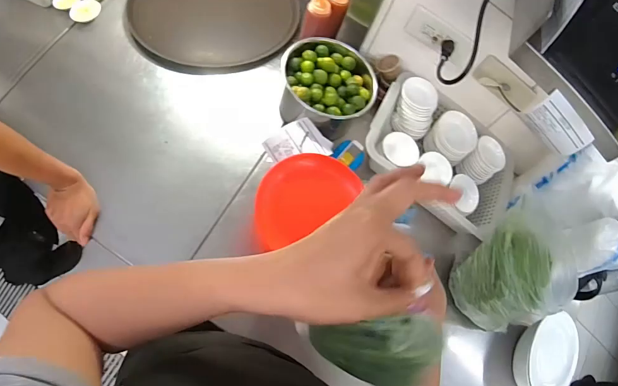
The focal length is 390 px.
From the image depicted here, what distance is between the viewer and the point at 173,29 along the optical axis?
76.4cm

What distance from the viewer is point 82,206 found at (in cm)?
57.7

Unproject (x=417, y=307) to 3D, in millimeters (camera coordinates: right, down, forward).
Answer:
(89, 86, 288)

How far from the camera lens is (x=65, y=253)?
1193 millimetres

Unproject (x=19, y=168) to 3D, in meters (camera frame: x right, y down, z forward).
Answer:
(-0.425, -0.043, 0.462)

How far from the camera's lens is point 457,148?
2.335 feet

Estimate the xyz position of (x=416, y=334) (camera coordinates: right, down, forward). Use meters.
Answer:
(0.092, 0.110, 0.293)

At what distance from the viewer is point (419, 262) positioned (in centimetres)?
28.4

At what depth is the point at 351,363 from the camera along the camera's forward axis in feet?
1.049

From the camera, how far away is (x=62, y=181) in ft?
1.791

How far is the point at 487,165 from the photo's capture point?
73.0 centimetres

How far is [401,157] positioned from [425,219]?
0.144 metres

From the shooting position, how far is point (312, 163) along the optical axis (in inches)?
19.85
